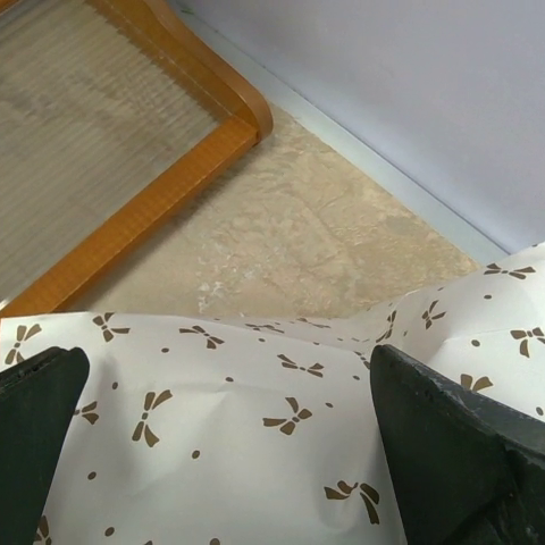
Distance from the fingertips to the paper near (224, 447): 27 millimetres.
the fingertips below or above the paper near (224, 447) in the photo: Above.
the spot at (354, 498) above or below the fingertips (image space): Below.
